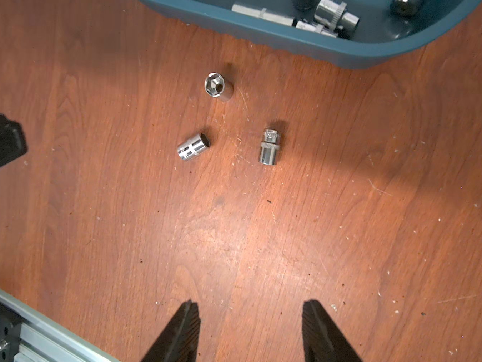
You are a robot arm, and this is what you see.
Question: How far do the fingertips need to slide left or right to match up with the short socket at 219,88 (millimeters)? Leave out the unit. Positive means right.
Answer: -30

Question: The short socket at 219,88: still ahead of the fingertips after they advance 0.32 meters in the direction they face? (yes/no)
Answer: No

